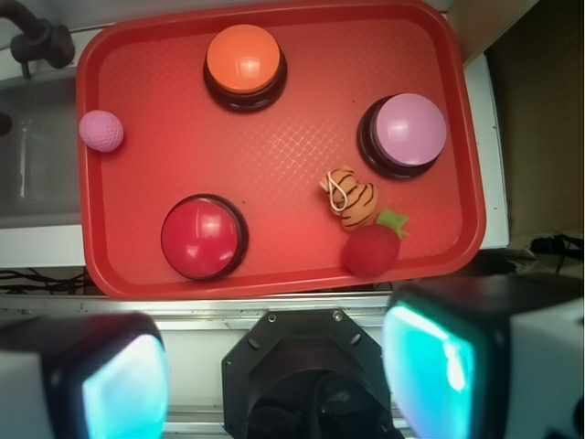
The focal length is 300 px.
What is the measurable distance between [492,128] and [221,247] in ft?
1.083

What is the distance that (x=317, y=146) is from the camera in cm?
31.5

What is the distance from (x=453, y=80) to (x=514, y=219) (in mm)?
167

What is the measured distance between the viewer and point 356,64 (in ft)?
1.057

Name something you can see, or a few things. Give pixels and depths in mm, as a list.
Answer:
- orange button (243, 62): 285 mm
- pink button (404, 133): 282 mm
- red button (203, 235): 271 mm
- pink dimpled ball (101, 131): 285 mm
- red fuzzy ball (368, 250): 277 mm
- red tray (274, 265): 307 mm

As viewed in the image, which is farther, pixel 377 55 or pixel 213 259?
pixel 377 55

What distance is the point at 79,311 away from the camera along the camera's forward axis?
298 mm

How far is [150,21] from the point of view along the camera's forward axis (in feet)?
1.026

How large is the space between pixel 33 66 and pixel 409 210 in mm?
455

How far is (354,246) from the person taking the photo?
0.937 feet

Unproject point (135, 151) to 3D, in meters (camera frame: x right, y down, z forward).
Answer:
(-0.149, -0.076, 0.312)

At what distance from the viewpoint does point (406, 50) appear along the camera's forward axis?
1.069 ft

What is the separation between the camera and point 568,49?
0.764 feet

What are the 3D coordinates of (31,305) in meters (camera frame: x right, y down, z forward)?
(-0.262, 0.086, 0.300)

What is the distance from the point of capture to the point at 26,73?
1.032 feet

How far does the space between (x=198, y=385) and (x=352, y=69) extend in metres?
0.365
